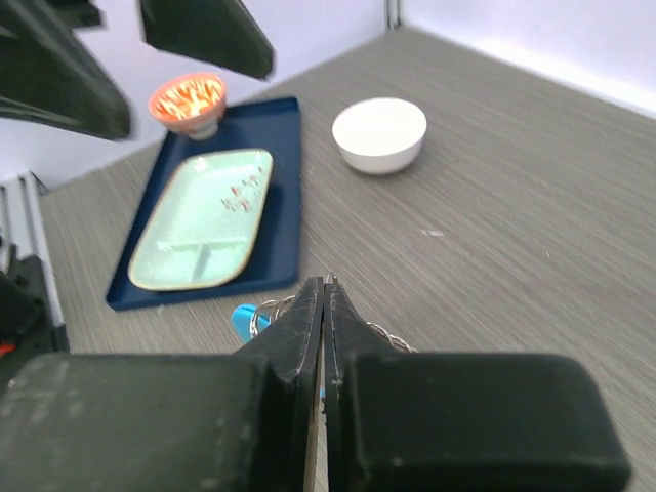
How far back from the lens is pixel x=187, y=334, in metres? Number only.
0.390

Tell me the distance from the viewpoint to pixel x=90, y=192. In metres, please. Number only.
0.570

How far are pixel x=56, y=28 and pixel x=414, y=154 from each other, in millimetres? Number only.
399

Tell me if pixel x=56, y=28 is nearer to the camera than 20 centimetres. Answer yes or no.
yes

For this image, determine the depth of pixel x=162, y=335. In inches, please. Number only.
15.5

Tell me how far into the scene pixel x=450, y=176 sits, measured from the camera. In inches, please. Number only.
18.7

